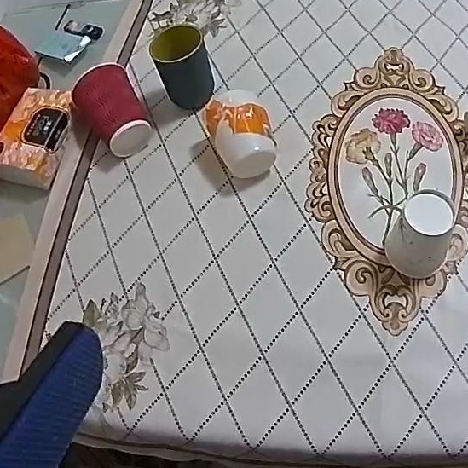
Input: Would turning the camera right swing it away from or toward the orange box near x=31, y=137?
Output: Away from
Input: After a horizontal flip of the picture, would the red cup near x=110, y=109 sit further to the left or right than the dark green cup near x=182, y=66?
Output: Right
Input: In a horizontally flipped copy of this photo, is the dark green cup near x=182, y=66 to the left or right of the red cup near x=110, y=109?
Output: Left
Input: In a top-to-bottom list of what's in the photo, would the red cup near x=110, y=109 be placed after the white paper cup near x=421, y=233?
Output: No
